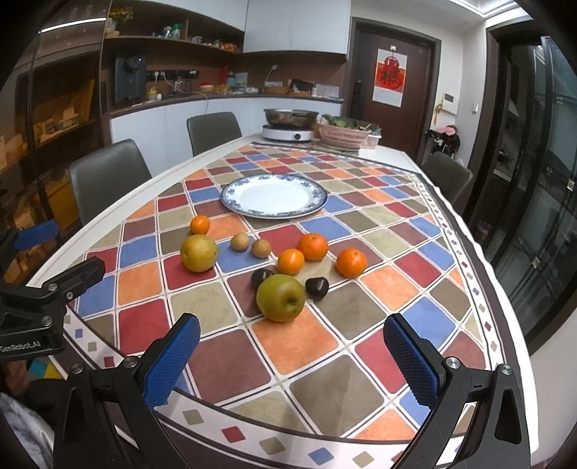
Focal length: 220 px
(1) Taking the green apple as the starting point, is the blue-and-white plate near (259,196) up or down in the frame?
(A) down
(B) up
Solution: B
(2) Is the green apple under 3 centimeters wide?
(A) No
(B) Yes
Solution: A
(3) Does moving the green apple to where the blue-and-white plate near (259,196) is mean moving it farther from the camera or closer to the camera?
(A) closer
(B) farther
Solution: B
